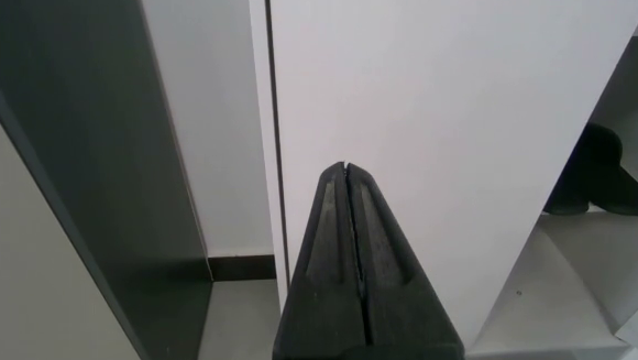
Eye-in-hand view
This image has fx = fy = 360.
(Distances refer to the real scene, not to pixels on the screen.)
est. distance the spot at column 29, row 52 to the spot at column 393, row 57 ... 29.8 cm
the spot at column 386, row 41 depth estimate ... 28.4 cm
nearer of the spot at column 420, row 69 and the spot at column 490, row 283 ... the spot at column 420, row 69
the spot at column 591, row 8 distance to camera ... 27.3 cm
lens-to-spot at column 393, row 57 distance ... 29.2 cm
